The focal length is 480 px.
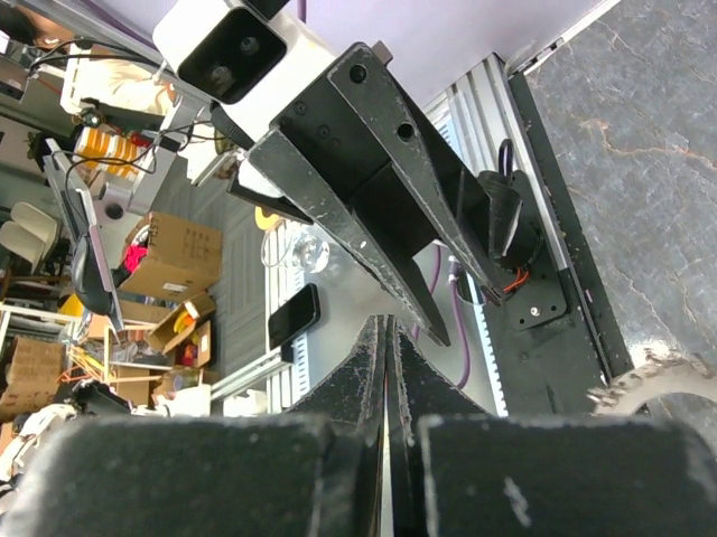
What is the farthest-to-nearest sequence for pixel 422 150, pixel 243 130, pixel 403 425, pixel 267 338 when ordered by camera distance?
pixel 267 338 → pixel 243 130 → pixel 422 150 → pixel 403 425

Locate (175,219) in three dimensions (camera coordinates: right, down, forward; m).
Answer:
(-1.107, -0.297, 3.019)

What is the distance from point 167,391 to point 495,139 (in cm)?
270.3

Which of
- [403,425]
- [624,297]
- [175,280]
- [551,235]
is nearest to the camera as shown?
[403,425]

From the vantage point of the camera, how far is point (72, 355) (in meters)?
3.174

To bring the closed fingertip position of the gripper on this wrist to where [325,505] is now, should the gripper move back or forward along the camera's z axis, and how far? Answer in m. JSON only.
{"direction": "back", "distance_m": 0.109}

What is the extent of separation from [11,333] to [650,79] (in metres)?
3.727

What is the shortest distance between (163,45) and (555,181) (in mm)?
503

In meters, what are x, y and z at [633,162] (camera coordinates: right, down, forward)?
(0.296, -0.114, 0.497)

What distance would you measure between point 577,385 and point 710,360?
0.401 ft

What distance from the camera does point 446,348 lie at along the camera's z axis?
24.27 inches

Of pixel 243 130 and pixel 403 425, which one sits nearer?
pixel 403 425

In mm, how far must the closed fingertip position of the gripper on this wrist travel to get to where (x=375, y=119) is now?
103

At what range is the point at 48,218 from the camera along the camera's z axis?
15.338 feet

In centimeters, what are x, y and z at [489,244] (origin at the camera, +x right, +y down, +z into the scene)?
(6.0, -1.1, 21.9)

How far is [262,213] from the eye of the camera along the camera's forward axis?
1063mm

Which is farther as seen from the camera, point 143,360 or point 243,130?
point 143,360

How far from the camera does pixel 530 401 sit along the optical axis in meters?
0.510

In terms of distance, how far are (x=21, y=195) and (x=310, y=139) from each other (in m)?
5.915

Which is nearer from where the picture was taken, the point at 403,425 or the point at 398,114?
the point at 403,425

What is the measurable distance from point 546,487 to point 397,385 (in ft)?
0.205

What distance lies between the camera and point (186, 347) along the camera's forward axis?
2.977 metres

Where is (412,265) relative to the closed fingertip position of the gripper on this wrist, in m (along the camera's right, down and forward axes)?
(0.017, -0.019, 0.078)

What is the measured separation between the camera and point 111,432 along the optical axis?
0.114ft

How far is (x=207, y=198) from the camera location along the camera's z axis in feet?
11.745

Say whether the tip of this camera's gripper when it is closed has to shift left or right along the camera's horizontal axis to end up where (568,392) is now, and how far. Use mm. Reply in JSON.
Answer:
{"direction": "right", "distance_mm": 209}

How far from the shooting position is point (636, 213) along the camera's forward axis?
48.1cm
